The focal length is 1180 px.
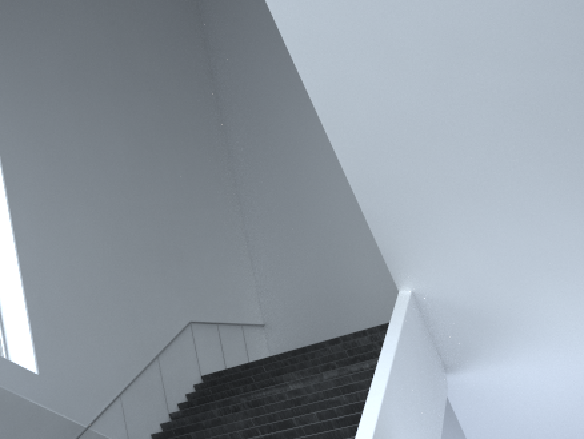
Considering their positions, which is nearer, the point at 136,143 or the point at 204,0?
the point at 136,143

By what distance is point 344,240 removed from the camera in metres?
25.4

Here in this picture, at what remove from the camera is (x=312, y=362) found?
2084cm

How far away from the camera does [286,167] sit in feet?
87.1

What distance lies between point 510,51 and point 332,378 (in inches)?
319

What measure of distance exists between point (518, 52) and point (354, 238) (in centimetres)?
1236

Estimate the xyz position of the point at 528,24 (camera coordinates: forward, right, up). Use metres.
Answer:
(12.77, 2.56, 2.10)

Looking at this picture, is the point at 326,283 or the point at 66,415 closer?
the point at 66,415

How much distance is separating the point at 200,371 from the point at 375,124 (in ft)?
32.3

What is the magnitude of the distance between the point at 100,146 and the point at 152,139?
2067mm

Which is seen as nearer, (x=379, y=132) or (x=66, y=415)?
(x=379, y=132)

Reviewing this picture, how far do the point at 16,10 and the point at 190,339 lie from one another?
695 cm

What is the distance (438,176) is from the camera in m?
15.5

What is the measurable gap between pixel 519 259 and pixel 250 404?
624cm

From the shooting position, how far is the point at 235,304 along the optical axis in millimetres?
25810

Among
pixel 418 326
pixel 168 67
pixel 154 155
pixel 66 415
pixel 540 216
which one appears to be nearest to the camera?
pixel 540 216

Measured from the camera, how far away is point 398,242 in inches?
674

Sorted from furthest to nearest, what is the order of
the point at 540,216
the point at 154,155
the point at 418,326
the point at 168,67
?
1. the point at 168,67
2. the point at 154,155
3. the point at 418,326
4. the point at 540,216

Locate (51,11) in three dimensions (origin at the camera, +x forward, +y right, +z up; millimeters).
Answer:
(22277, -4327, 3745)

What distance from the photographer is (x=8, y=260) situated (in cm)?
1932

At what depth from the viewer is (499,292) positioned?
1706 centimetres

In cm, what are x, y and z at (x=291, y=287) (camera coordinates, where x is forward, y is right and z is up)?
(2635, -1, -152)

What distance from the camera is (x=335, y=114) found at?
50.5ft
